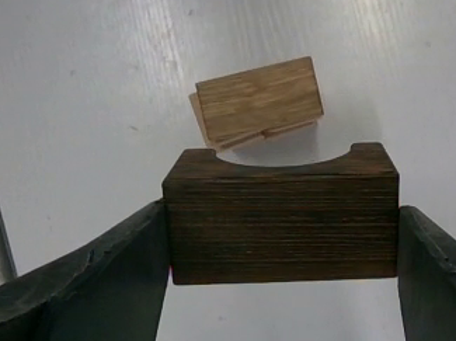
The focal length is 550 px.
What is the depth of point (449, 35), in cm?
36.9
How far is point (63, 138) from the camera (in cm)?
38.6
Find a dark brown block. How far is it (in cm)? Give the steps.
Location: (312, 221)
Edge pixels: (168, 218), (397, 209)
Size in the image = sqrt((397 - 168)^2 + (218 - 209)^2) = 229 px
Real size: about 5.8 cm
Distance = focal length * real size / size in the image = 550 * 5.8 / 229 = 13.9 cm
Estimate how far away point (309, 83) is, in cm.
27.2
